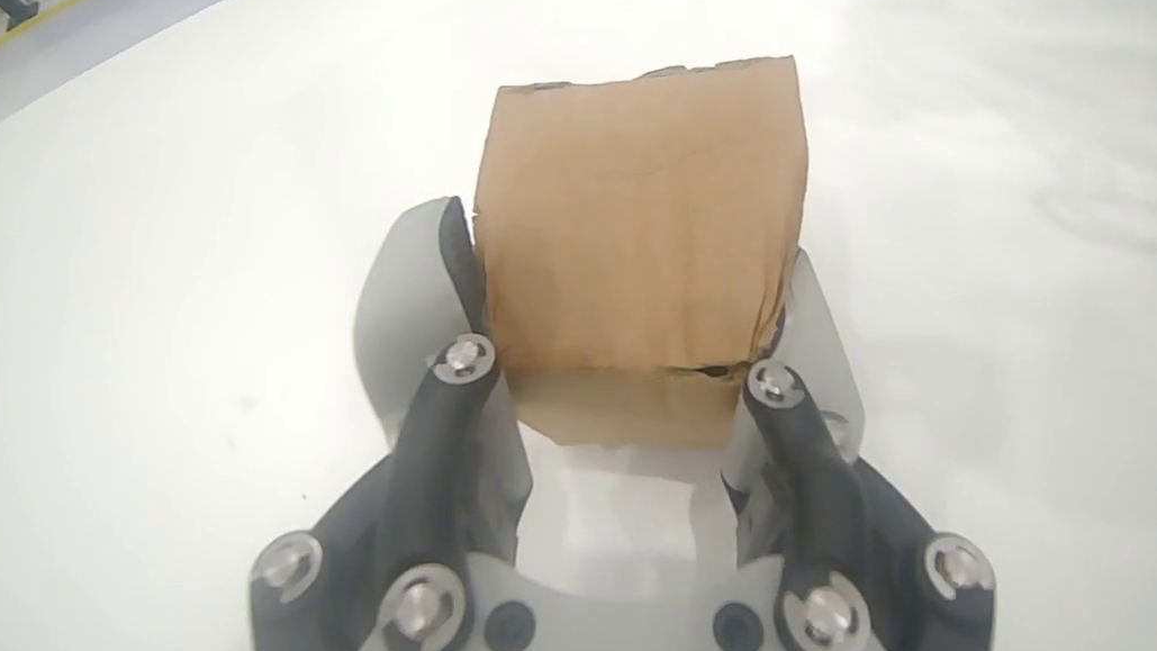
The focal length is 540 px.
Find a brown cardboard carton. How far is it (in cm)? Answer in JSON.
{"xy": [638, 214], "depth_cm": 12.2}
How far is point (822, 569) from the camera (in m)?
0.064
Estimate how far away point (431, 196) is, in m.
0.259
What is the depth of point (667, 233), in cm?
11.9
